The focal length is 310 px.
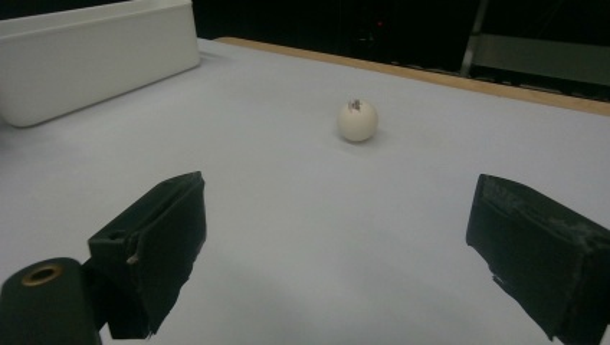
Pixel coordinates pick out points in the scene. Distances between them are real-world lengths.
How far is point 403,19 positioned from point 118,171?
6.173 ft

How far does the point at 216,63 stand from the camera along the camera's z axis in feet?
1.715

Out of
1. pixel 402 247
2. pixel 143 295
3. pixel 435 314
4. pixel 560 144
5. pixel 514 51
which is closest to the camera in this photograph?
pixel 143 295

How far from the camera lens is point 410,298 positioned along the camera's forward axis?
18.2 cm

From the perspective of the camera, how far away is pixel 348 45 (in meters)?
1.756

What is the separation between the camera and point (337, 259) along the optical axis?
20.5 cm

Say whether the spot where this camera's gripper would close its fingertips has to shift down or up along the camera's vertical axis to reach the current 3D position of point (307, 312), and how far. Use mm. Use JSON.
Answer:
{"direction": "down", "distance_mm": 73}

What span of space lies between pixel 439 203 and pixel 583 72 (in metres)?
1.725

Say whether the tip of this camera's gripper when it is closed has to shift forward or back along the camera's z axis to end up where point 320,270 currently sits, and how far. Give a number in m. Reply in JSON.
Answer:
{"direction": "forward", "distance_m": 0.086}

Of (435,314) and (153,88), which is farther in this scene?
(153,88)

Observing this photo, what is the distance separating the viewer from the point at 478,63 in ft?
5.304

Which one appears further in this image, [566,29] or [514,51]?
[514,51]

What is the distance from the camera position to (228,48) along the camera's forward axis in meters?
0.591

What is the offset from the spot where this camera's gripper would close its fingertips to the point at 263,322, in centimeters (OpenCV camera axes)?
(-3.1, 7.7, 6.0)

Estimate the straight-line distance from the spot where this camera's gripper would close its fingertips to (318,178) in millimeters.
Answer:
159

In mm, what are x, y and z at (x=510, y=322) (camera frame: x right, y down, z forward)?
(112, 82, 169)

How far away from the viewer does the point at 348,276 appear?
0.194 meters

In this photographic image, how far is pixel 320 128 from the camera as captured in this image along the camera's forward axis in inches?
13.41

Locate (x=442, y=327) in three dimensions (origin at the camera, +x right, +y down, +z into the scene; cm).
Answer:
(7.5, 8.4, 16.8)

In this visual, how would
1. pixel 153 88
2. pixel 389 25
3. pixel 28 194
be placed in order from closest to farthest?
pixel 28 194 → pixel 153 88 → pixel 389 25

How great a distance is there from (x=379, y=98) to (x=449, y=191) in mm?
184

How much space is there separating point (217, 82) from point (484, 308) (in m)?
0.414

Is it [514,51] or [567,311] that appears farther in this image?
[514,51]

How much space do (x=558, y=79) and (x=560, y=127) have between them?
1.551m

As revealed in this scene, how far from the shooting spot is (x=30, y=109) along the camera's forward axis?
13.62 inches

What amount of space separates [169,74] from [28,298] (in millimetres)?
475

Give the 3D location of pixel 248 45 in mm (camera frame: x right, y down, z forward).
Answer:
(-121, -274, 672)
